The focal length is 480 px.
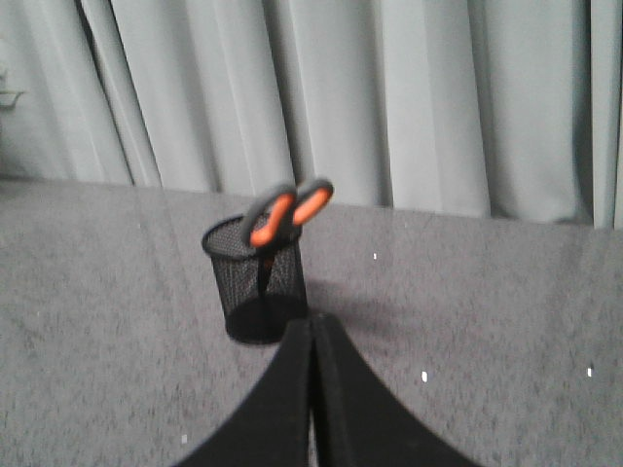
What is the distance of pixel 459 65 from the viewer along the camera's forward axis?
21.42 inches

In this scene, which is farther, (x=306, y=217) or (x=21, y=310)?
(x=21, y=310)

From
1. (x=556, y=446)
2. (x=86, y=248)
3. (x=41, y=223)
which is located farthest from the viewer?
(x=41, y=223)

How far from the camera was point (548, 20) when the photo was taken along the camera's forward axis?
512 millimetres

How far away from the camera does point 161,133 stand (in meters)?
0.797

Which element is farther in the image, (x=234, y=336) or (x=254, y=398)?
(x=234, y=336)

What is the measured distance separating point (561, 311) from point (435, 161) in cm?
24.1

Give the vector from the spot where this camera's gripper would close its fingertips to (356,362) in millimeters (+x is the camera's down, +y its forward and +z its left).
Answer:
(-6, -29, -7)

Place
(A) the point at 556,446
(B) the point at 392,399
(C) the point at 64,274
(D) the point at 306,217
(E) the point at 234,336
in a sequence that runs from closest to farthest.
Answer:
(B) the point at 392,399 → (A) the point at 556,446 → (D) the point at 306,217 → (E) the point at 234,336 → (C) the point at 64,274

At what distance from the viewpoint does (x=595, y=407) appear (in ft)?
1.091

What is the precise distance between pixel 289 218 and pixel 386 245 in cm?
23.2

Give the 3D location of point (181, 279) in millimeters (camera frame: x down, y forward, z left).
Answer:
(65, 552, 154)

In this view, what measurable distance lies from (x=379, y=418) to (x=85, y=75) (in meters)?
0.888

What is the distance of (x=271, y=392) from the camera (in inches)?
3.13

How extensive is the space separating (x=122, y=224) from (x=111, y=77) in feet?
0.833

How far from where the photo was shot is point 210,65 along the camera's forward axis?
2.421 feet

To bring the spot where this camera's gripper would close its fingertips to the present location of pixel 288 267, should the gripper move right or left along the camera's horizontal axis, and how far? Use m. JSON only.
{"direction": "left", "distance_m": 0.023}

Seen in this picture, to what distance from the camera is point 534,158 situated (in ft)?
1.921

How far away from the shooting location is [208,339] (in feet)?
1.464

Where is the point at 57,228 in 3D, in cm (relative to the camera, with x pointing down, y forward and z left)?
(0.7, 73.3, 39.2)

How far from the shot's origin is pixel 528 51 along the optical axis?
537 mm

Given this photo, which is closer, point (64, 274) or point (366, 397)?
point (366, 397)

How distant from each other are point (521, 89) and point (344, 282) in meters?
0.307

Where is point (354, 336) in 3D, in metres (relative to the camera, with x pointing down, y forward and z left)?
(0.101, 0.426, -0.035)

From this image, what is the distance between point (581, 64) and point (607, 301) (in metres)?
0.257

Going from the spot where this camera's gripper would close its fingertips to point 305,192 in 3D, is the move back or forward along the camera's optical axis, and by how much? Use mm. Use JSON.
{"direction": "forward", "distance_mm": 236}

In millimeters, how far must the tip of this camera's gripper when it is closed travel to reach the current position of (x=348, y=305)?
358
